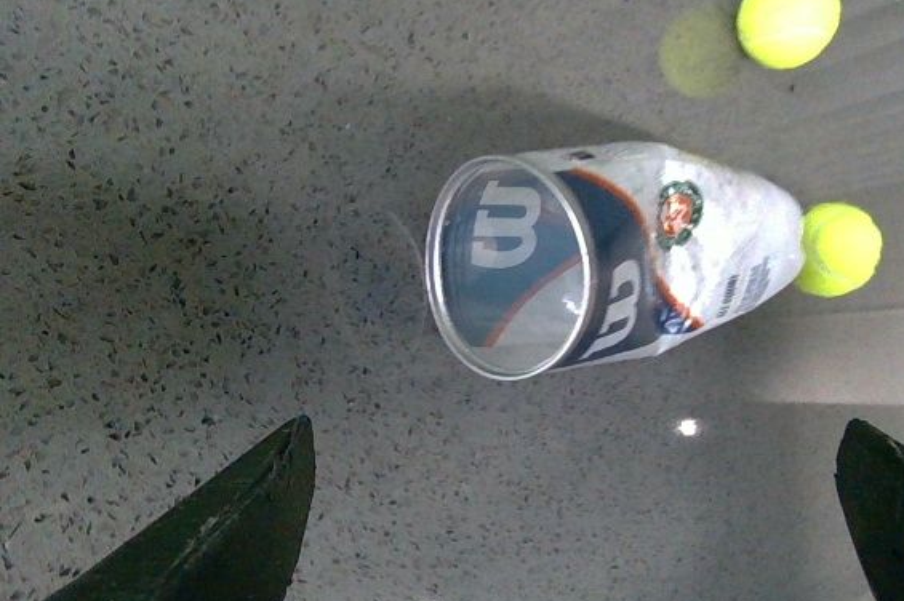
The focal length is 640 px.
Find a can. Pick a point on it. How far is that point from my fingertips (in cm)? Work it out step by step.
Where the fingertips would meet: pixel (567, 445), depth ≈ 10.2 cm
Can: pixel (709, 245), depth ≈ 24.6 cm
Forward = object depth − fingertip depth = 24.6 − 10.2 = 14.4 cm
Right of the fingertips ≈ 6.7 cm
Down from the fingertips ≈ -4.7 cm
Total distance = √(forward² + right² + down²) = √(14.4² + 6.7² + (-4.7)²) = 16.6 cm
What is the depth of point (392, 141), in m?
0.235
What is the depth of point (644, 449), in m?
0.333
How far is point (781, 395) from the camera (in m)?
0.467
